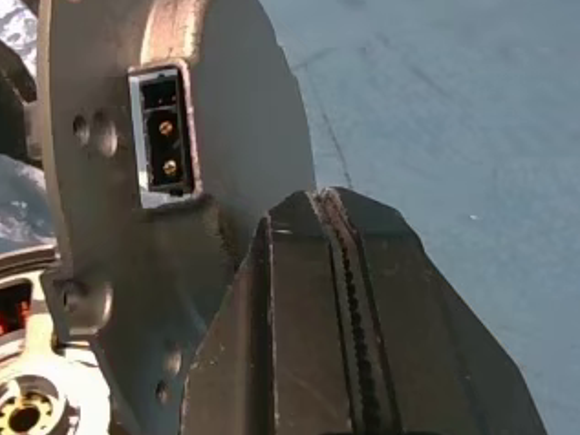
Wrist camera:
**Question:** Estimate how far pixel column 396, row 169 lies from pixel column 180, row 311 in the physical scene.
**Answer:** They're about 148 millimeters apart.

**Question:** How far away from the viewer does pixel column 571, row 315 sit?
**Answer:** Maybe 200 millimeters.

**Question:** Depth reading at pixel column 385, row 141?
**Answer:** About 251 millimeters.

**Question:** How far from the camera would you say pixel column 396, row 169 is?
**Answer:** 240 millimeters or so.

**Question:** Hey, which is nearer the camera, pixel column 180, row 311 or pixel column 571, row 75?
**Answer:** Pixel column 180, row 311 is closest.

